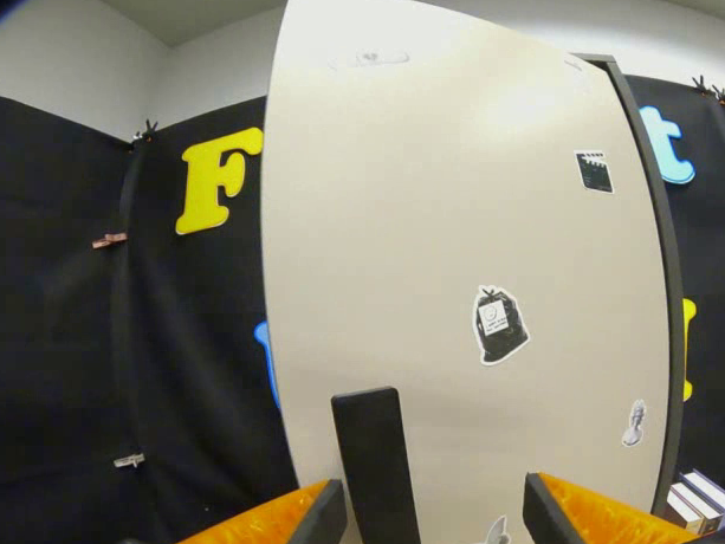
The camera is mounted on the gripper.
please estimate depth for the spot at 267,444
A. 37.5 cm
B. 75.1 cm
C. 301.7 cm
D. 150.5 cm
B. 75.1 cm

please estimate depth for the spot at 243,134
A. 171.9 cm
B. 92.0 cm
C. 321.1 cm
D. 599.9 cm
B. 92.0 cm

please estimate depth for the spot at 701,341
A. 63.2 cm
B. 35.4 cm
A. 63.2 cm

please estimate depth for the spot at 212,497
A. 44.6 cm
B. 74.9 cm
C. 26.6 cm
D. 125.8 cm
B. 74.9 cm

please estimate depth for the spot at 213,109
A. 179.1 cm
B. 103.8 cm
B. 103.8 cm

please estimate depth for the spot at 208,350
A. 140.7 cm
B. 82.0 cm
B. 82.0 cm

